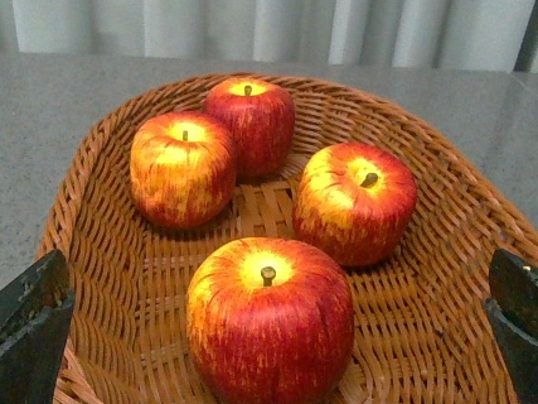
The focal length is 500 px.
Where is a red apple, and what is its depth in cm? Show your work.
Location: (257, 109)
Endpoints: (233, 77), (280, 164)
Span in the image = √((280 - 233)² + (164 - 77)²) = 99 px
True span ≈ 7.4 cm
Distance = focal length · true span / span in the image = 500 · 7.4 / 99 = 37.4 cm
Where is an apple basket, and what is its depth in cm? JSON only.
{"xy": [425, 380], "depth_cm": 23.6}
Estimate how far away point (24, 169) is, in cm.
41.2
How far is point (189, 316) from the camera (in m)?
0.210
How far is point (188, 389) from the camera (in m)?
0.229
